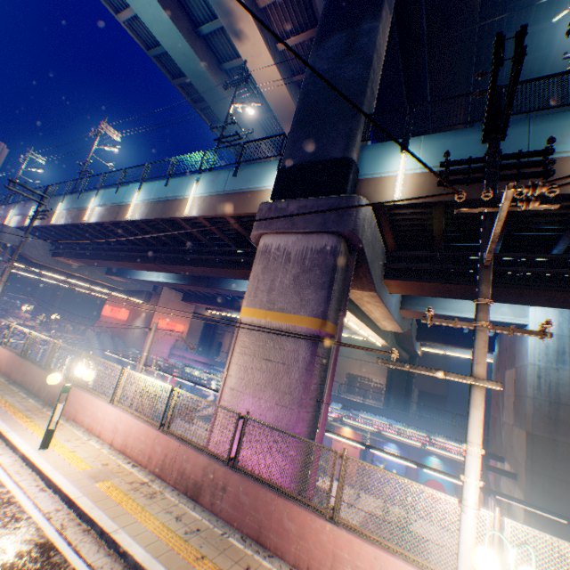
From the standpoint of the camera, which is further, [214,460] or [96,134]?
[96,134]

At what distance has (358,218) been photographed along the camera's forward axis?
9.09 meters

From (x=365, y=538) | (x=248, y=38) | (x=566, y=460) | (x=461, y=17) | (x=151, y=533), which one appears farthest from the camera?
(x=248, y=38)

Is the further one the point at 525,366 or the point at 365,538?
the point at 525,366

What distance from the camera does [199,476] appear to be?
22.8 ft

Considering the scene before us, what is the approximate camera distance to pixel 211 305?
39062mm

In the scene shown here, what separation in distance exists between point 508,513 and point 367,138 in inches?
739

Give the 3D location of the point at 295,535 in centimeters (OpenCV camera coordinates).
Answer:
(20, 493, 560)

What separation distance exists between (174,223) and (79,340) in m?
28.0

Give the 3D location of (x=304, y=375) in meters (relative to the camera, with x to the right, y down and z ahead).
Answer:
(0.56, 2.63, 8.28)

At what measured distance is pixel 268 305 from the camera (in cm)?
952

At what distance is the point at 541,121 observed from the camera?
8.02 m

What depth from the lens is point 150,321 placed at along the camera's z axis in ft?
126

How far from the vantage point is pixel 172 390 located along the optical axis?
26.9 feet

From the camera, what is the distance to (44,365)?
1177 centimetres

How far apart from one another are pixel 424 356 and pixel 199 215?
139 feet

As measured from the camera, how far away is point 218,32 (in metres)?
20.5

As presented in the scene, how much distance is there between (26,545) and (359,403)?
26.1 meters

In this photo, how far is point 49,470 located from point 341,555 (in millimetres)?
6806

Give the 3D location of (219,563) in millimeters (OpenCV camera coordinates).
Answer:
(-1188, 5051, 5172)

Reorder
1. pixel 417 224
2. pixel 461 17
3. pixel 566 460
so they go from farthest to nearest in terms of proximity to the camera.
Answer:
pixel 461 17 → pixel 566 460 → pixel 417 224

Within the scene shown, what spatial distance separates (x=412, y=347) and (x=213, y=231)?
68.3ft

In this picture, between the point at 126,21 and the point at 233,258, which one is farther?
the point at 126,21
